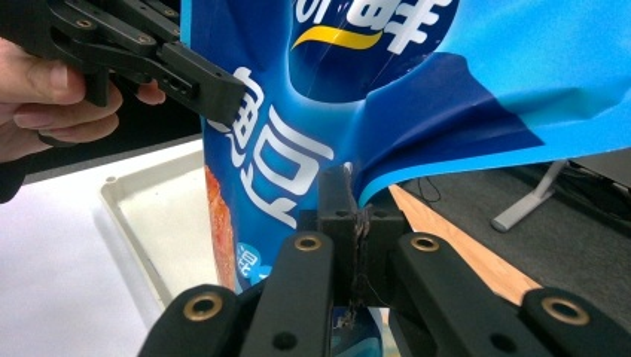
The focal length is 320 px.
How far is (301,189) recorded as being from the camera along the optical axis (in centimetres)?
12.8

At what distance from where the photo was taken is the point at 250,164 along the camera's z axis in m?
0.14

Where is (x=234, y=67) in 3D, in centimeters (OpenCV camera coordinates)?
(-3.5, -4.9, 14.2)

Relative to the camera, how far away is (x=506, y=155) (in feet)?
0.24

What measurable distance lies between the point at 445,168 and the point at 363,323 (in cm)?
4.7

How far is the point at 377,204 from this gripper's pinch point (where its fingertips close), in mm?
24

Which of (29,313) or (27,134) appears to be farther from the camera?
(29,313)

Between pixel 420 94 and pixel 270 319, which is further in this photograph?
pixel 420 94

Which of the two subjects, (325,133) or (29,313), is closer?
(325,133)

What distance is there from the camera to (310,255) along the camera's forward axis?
0.225 ft

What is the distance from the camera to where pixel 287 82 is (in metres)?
0.12

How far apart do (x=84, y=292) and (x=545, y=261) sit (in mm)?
1527

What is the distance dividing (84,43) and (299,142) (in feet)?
0.33

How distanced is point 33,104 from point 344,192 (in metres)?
0.19

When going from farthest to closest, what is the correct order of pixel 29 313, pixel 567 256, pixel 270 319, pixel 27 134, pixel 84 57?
pixel 567 256
pixel 29 313
pixel 27 134
pixel 84 57
pixel 270 319

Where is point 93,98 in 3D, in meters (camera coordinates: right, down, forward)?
(-0.117, -0.042, 0.170)

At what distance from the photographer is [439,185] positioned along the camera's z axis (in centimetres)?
163.2

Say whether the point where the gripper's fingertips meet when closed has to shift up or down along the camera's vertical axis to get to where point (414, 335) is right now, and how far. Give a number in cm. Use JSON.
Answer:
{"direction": "down", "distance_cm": 2.7}

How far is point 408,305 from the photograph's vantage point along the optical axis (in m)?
0.07

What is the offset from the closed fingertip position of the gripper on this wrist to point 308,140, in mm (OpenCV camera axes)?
(-11, -20, 5)

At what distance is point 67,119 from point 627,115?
0.24 m

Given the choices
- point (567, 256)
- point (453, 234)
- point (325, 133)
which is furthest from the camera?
point (567, 256)

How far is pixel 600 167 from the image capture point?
55.24 inches

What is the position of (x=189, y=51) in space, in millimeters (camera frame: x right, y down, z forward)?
(-56, -57, 145)

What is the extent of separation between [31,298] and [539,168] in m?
2.04

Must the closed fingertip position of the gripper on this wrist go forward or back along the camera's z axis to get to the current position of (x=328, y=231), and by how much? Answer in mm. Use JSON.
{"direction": "back", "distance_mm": 33}

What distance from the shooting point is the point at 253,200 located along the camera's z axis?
0.15 m
